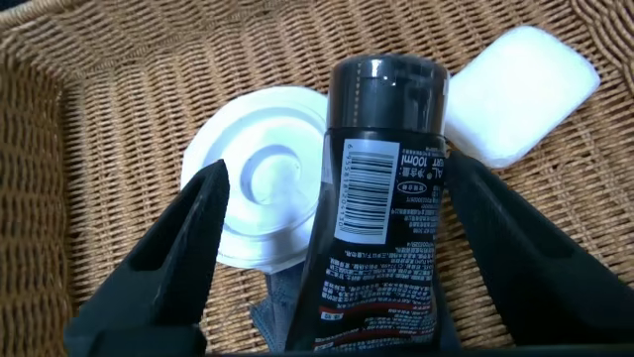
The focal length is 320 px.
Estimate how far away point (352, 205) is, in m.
0.113
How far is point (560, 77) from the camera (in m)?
0.177
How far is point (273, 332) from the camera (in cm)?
17.7
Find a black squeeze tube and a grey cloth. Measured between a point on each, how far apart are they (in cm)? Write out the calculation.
Black squeeze tube: pixel (388, 87), depth ≈ 11.2 cm
Grey cloth: pixel (271, 312), depth ≈ 18.2 cm
Gap in the image plane ≈ 11.9 cm
Depth gap = 18.2 - 11.2 = 7.0 cm
Total distance = sqrt(gap in the image plane^2 + depth gap^2) = sqrt(11.9^2 + 7.0^2) = 13.8 cm
